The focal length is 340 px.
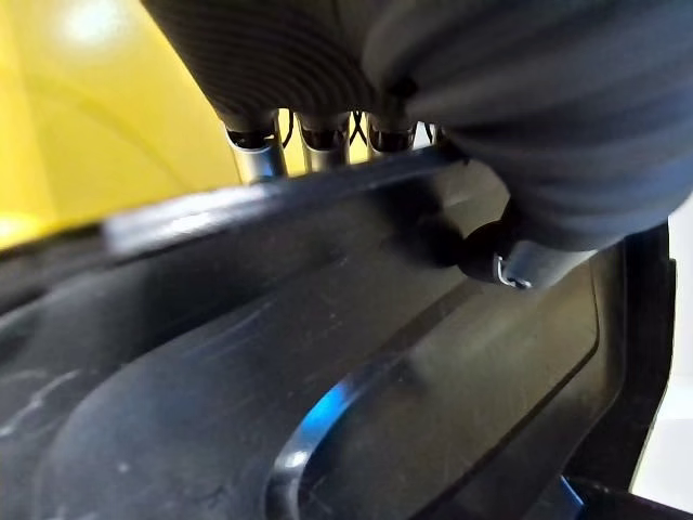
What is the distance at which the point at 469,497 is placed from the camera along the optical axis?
13.1 centimetres

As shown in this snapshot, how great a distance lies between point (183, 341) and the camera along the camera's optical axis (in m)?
0.066

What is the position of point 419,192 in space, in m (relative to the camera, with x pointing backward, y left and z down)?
(-0.091, -0.018, -0.023)

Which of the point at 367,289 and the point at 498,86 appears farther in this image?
the point at 367,289

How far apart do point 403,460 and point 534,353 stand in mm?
80

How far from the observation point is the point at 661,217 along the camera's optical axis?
0.063 metres

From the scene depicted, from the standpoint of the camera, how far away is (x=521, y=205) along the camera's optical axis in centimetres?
7.0

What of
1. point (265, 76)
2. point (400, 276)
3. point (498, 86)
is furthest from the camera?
point (400, 276)

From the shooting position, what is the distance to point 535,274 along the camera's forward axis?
0.288ft

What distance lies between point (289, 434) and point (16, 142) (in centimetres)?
17.2

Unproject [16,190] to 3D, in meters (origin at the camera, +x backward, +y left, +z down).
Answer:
(-0.145, 0.145, -0.038)

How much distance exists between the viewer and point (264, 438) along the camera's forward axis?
7.9 centimetres

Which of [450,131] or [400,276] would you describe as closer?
[450,131]

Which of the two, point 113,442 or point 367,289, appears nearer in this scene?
point 113,442

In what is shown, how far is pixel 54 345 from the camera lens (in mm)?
53

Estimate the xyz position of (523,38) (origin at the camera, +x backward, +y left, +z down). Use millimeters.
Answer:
(-41, -21, -29)

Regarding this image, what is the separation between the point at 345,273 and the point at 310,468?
5.1 cm

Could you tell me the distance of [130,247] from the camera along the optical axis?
0.056 metres

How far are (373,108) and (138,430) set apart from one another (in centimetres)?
8.1

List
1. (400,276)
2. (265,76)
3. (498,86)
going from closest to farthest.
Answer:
(498,86) → (265,76) → (400,276)

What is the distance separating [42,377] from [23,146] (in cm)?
14.9

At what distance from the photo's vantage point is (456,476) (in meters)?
0.125

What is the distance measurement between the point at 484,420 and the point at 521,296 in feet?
0.166
